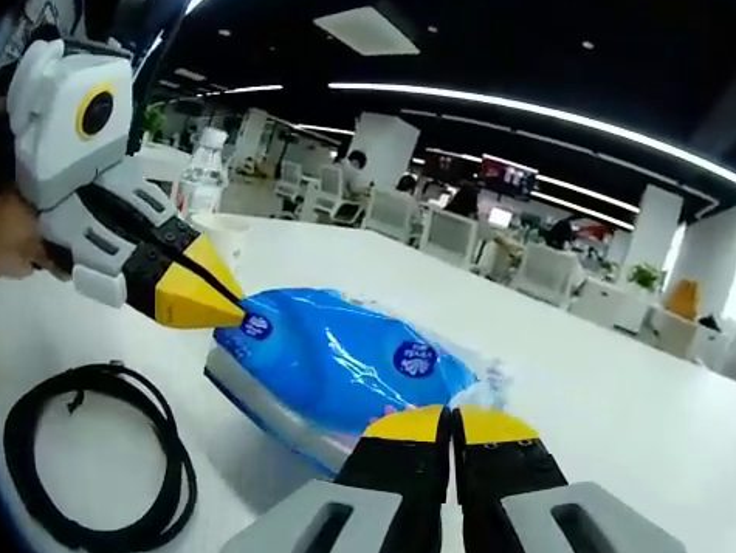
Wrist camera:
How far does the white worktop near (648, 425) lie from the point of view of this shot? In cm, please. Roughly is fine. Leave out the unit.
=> 27
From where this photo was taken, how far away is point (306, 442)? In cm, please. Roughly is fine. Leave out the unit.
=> 13
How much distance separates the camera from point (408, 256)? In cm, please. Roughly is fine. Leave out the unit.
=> 98
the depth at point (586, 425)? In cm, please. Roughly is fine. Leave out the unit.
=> 27
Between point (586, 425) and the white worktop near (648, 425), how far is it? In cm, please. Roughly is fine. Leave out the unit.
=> 12
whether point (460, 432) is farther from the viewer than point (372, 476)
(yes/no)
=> Yes.
